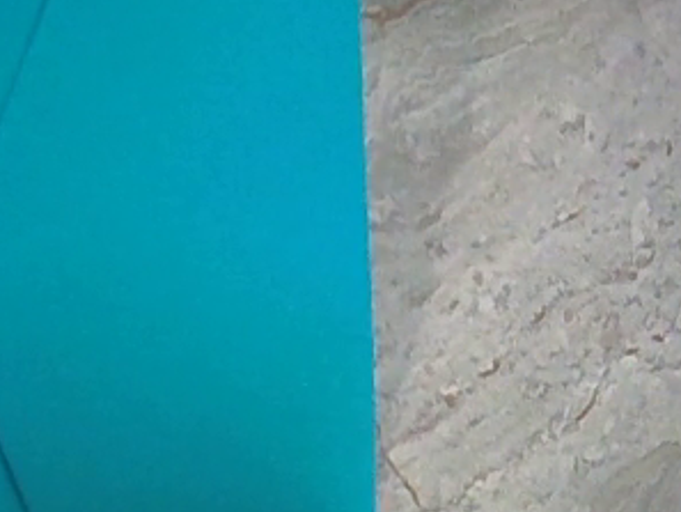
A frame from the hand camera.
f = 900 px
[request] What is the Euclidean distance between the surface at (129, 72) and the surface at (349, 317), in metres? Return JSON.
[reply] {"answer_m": 0.032}
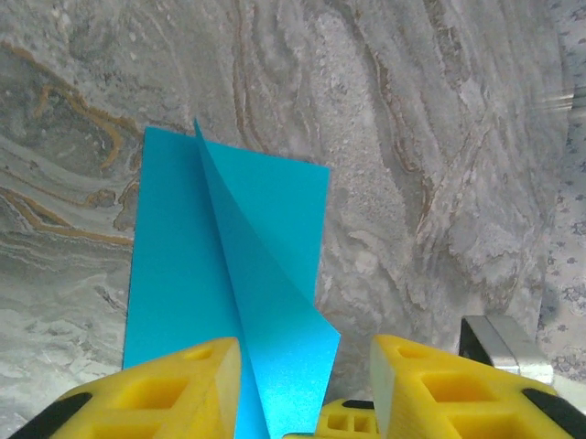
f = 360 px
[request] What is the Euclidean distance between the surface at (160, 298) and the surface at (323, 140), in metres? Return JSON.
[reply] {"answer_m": 0.118}
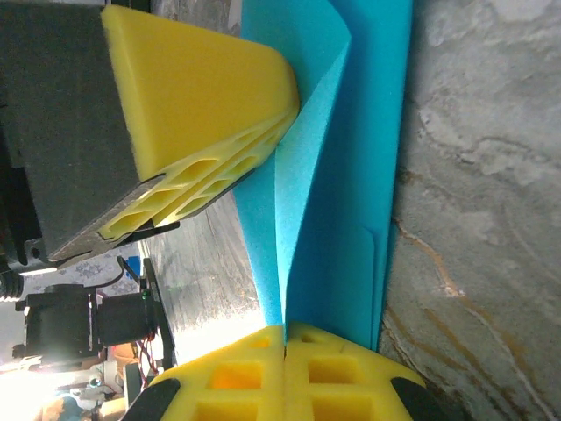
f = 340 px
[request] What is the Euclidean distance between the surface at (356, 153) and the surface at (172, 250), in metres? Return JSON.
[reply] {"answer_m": 0.287}
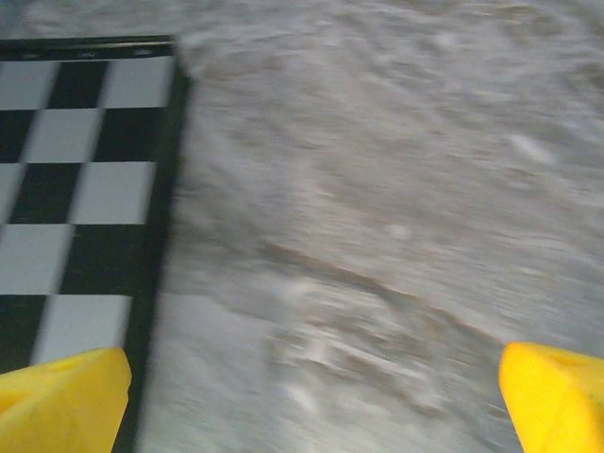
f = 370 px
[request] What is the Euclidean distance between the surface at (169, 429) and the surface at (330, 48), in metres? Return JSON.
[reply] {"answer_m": 0.291}
